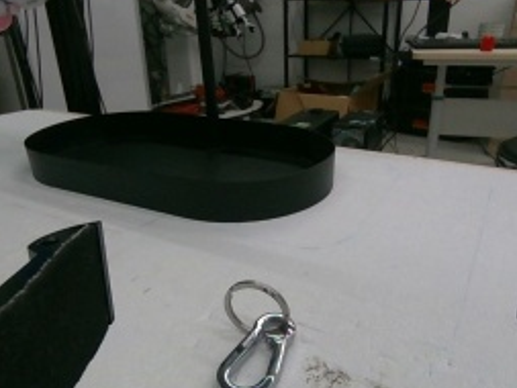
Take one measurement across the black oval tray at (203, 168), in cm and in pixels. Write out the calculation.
Physical span ≈ 25.6 cm
Edge pixels: (26, 151), (331, 181)
Span in the image = √((331 − 26)² + (181 − 151)²) = 306 px
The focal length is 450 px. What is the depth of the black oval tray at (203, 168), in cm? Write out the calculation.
Depth = focal length × physical span / span in the image = 450 × 25.6 / 306 = 37.6 cm
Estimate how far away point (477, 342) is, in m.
0.191
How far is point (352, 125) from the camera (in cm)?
179.2
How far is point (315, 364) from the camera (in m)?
0.182
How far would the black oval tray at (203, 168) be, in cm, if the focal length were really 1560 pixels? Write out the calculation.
Depth = focal length × physical span / span in the image = 1560 × 25.6 / 306 = 130.5 cm
